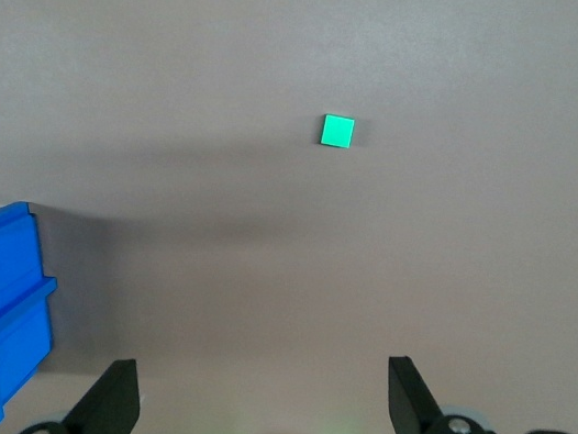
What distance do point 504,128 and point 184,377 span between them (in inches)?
23.12

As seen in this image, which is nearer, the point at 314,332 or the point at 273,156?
the point at 273,156

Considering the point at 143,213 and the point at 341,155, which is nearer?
the point at 341,155

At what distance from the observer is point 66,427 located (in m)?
0.112

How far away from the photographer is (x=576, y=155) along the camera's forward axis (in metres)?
0.534

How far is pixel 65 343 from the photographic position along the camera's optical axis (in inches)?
26.36

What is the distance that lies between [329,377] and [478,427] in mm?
584

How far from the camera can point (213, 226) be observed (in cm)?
59.6

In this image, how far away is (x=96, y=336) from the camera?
0.662 metres

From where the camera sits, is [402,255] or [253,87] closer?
[253,87]

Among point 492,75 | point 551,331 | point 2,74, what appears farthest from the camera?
point 551,331

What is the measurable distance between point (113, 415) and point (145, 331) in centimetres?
56.0

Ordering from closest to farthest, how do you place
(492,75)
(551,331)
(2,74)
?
1. (492,75)
2. (2,74)
3. (551,331)

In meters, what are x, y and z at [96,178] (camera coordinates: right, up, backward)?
(-0.267, 0.053, -0.587)

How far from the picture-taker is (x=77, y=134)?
1.873 feet

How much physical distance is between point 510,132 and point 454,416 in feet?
1.675

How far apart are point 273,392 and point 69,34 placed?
583 mm

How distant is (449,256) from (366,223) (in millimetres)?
125

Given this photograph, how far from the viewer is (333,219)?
0.581 metres

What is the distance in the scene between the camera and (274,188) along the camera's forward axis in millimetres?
574

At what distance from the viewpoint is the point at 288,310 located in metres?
0.625

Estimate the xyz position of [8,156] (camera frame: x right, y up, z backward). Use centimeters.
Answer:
(-39.0, 8.4, -58.7)

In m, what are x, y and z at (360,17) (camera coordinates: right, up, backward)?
(0.086, 0.240, -0.505)
